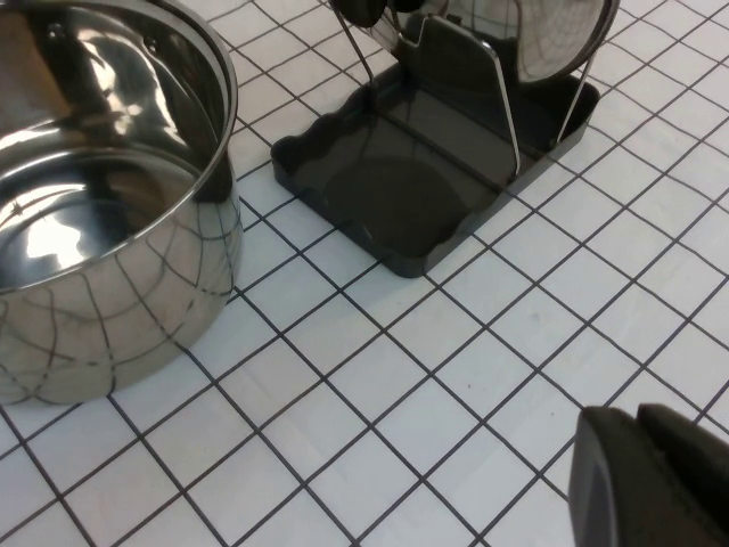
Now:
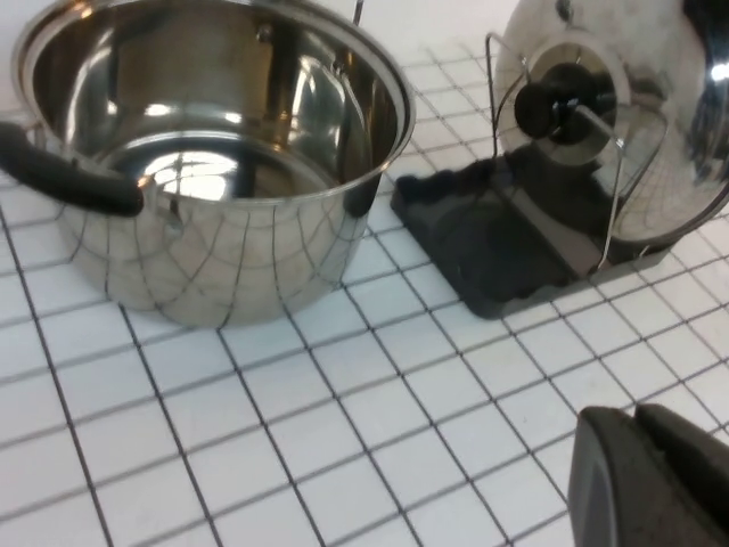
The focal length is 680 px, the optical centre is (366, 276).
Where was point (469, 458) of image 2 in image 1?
[417, 453]
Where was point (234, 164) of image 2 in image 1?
[78, 186]
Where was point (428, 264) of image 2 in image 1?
[331, 233]
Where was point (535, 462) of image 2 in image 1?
[490, 431]
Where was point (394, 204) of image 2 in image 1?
[278, 176]
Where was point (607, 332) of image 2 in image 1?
[541, 248]
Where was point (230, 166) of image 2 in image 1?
[76, 190]
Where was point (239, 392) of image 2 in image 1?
[148, 462]
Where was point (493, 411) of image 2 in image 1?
[434, 387]
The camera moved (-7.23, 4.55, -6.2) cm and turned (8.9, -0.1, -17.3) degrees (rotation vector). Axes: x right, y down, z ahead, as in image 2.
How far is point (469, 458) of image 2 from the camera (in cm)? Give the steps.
Same point in image 1: (417, 453)
Lens distortion: small
With the camera's turn undone = (417, 453) rotated by (-8.9, 0.1, 17.3) degrees = (347, 578)
Shift in x = 347 - 469 = -122 px
Pixels from centre = 347 - 366 = -19 px
Depth = (focal length * move right - pixels from centre * move ahead) / shift = (680 * (-7.23) - (-19) * (-6.2)) / (-122) = (-4916.4 - 117.8) / (-122) = -5034.2 / (-122) = 41.3 cm
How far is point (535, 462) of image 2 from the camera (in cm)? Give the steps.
Same point in image 1: (490, 431)
Lens distortion: small
With the camera's turn undone = (490, 431) rotated by (-8.9, 0.1, 17.3) degrees = (427, 578)
Shift in y = 578 - 462 = 116 px
Pixels from centre = 578 - 276 = 302 px
Depth = (focal length * move down - pixels from centre * move ahead) / shift = (680 * 4.55 - 302 * (-6.2)) / 116 = (3094 - (-1872.4)) / 116 = 4966.4 / 116 = 42.8 cm
